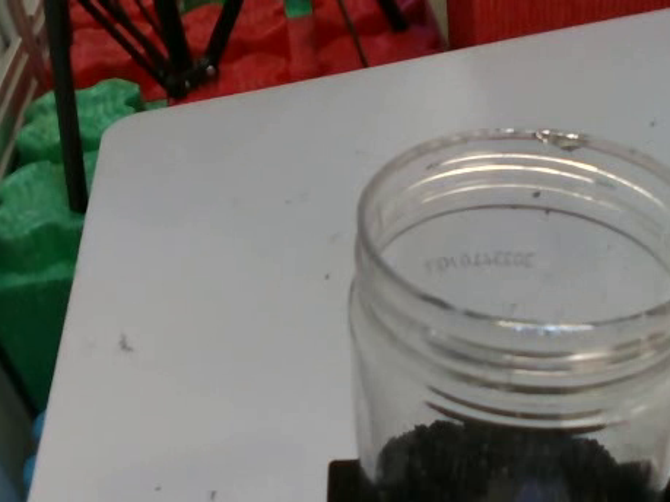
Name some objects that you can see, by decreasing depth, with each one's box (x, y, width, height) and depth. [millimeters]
- red plastic block: [72, 0, 369, 102], 940 mm
- green plastic block: [16, 79, 129, 84], 881 mm
- black tripod: [44, 0, 363, 213], 867 mm

